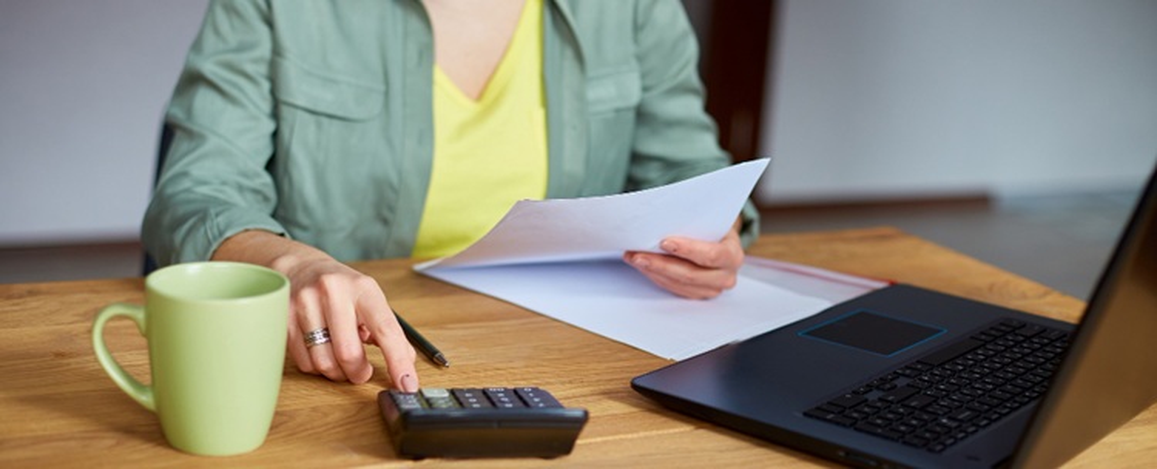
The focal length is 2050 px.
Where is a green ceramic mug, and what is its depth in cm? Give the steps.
Position in the image: (207, 352)
Opposite edges: (205, 263), (210, 454)
Size in pixels = √((210 - 205)² + (454 - 263)²) = 191 px
Actual size ≈ 10.1 cm
Distance = focal length × actual size / size in pixels = 2050 × 10.1 / 191 = 108.4 cm
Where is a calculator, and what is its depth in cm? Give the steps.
Position in the image: (480, 423)
Opposite edges: (381, 415), (583, 425)
Size in pixels = √((583 - 381)² + (425 - 415)²) = 202 px
Actual size ≈ 10.9 cm
Distance = focal length × actual size / size in pixels = 2050 × 10.9 / 202 = 110.6 cm
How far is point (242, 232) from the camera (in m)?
1.395
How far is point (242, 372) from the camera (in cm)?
107.6
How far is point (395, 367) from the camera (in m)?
1.190
